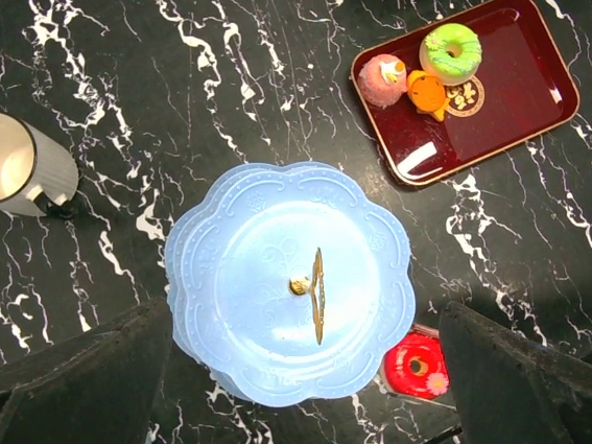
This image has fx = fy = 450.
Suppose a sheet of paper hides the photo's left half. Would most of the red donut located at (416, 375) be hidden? no
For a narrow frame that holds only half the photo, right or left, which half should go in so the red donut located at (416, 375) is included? right
